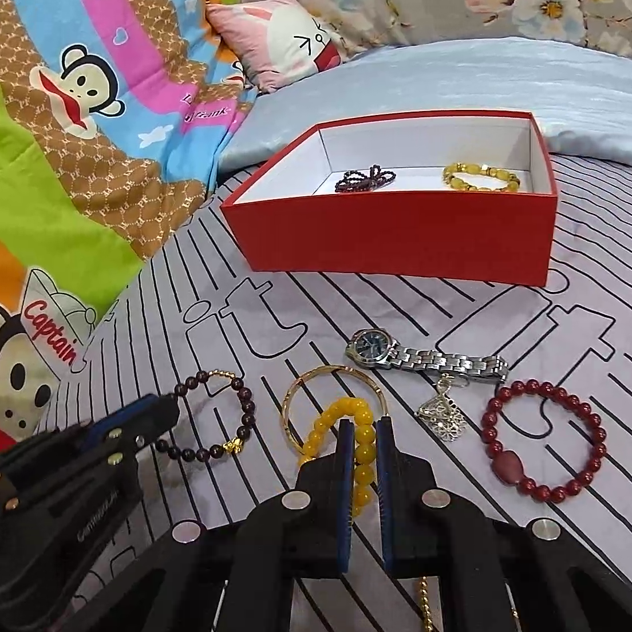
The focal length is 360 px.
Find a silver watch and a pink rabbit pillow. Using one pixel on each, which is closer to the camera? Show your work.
Silver watch: at (371, 347), depth ≈ 20.0 cm
Pink rabbit pillow: at (283, 52), depth ≈ 68.7 cm
Comparison: 20.0 < 68.7
Closer to the camera: silver watch
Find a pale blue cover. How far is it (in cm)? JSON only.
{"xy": [597, 105], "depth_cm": 34.6}
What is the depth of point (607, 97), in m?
0.372
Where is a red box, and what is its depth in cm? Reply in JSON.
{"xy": [289, 221], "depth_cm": 22.5}
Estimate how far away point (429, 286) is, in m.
0.226
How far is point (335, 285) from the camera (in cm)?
24.7
